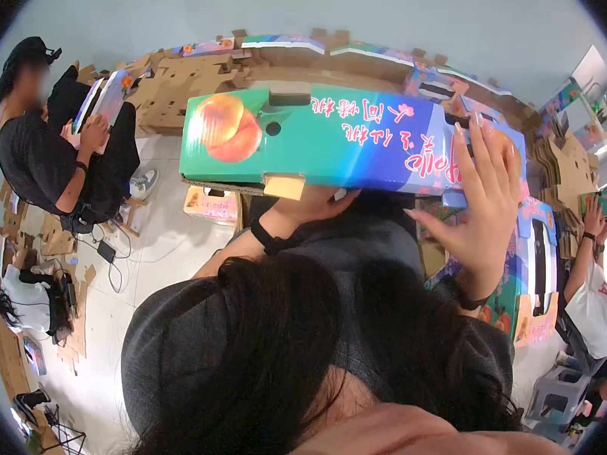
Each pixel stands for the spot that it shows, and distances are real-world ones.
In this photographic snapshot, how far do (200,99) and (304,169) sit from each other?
0.136 m

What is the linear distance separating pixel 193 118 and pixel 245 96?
0.060m

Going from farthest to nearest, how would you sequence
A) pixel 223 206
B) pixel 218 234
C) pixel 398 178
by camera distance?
pixel 218 234, pixel 223 206, pixel 398 178

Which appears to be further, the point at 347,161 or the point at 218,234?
the point at 218,234

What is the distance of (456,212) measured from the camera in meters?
0.205

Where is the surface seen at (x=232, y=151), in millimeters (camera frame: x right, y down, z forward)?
(-67, -71, 203)

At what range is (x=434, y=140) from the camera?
18.7cm

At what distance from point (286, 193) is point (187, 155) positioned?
0.111 m

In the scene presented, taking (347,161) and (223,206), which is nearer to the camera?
(347,161)

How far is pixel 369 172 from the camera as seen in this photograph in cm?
19.9

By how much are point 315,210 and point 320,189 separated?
0.034 m

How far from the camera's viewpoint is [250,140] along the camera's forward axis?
0.200m

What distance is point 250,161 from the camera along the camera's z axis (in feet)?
0.669

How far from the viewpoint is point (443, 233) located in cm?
22.2

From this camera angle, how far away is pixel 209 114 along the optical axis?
0.655 ft

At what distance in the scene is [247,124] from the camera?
0.198 meters

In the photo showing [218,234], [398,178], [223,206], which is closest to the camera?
[398,178]

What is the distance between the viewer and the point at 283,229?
0.379 m

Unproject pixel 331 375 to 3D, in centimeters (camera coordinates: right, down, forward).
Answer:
(2.3, 12.2, 16.3)

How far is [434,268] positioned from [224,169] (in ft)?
1.613

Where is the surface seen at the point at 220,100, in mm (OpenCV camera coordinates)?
(-83, -127, 197)

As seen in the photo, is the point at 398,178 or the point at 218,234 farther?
the point at 218,234

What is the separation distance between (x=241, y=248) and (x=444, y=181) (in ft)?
1.017
